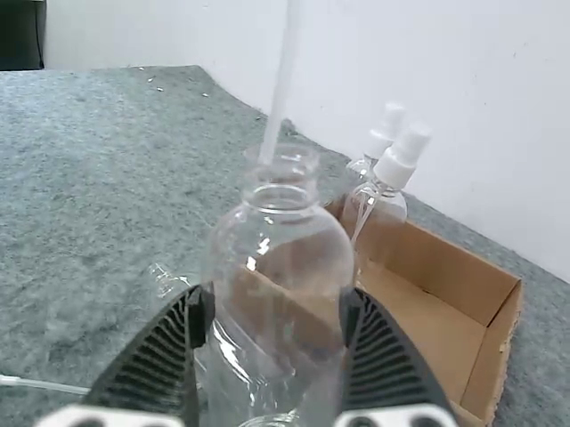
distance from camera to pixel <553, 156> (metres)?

0.473

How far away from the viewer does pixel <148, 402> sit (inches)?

3.3

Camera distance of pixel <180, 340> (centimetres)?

10.3

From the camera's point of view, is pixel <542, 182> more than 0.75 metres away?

No

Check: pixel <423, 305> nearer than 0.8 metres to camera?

Yes

